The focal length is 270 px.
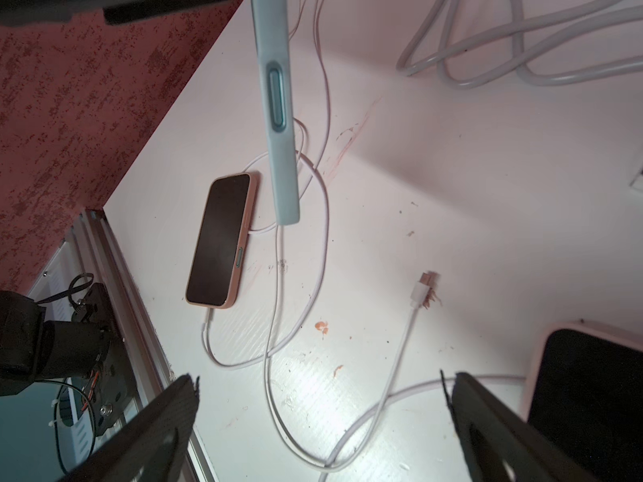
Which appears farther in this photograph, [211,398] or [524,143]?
[211,398]

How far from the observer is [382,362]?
0.208 metres

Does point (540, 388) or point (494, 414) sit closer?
point (494, 414)

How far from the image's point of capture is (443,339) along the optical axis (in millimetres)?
194

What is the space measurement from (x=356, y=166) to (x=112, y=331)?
383 millimetres

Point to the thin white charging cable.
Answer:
(402, 346)

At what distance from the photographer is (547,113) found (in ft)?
0.667

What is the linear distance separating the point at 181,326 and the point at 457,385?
0.314m

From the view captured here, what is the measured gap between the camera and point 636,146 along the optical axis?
17.4 centimetres

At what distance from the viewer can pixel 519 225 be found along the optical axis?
192 mm

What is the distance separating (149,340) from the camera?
0.343 metres

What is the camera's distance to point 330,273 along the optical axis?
9.78 inches

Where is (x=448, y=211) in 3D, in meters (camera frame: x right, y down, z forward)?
(0.101, -0.022, 0.215)

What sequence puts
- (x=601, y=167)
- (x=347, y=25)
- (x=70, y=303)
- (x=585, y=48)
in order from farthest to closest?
(x=70, y=303) → (x=347, y=25) → (x=585, y=48) → (x=601, y=167)

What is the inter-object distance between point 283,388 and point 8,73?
1.889ft

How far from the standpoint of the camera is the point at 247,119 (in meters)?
0.373

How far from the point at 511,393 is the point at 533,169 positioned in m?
0.144

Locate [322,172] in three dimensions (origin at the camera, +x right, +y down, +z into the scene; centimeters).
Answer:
(0.1, -6.8, 28.5)
